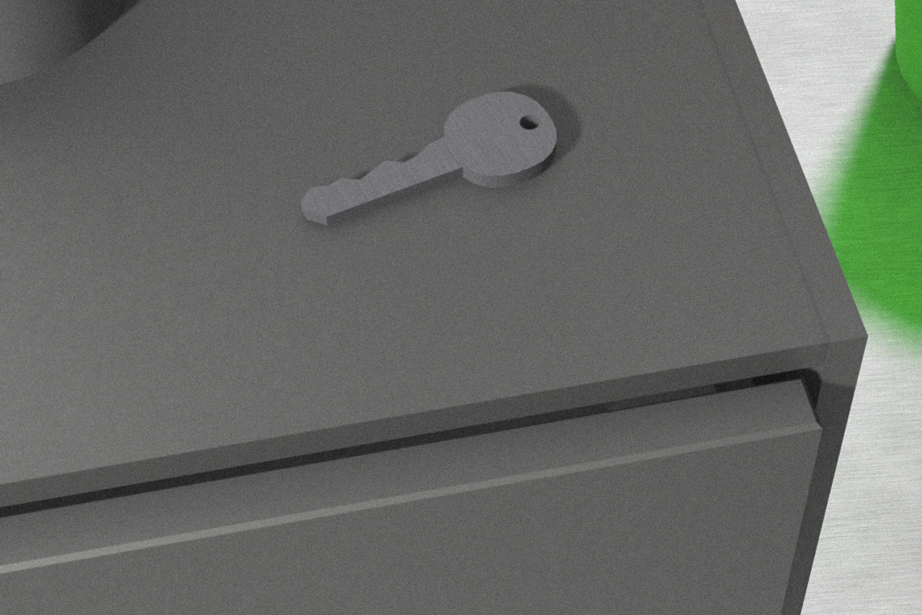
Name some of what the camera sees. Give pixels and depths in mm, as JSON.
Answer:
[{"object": "key", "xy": [464, 150], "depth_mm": 395}]

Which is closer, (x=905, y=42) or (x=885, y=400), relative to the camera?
(x=885, y=400)

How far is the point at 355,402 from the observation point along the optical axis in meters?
0.363

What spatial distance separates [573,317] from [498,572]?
54 millimetres

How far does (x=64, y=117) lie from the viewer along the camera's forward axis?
407 mm

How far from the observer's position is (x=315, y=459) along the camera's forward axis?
1.770 feet

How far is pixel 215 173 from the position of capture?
39.8 centimetres

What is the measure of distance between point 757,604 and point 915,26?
17.43 inches

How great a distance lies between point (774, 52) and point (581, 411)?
35.8cm

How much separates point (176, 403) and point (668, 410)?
9.2 centimetres

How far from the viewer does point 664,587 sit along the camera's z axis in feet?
1.338

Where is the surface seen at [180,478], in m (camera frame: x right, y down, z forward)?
(-0.076, 0.046, 0.537)

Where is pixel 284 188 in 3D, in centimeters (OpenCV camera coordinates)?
(-3.5, -2.4, 39.5)

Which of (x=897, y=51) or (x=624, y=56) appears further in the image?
(x=897, y=51)

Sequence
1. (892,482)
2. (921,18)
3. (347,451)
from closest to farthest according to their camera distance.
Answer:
(347,451), (892,482), (921,18)

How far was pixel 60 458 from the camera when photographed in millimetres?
357

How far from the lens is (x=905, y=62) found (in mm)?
839

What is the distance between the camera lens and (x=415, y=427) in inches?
14.38
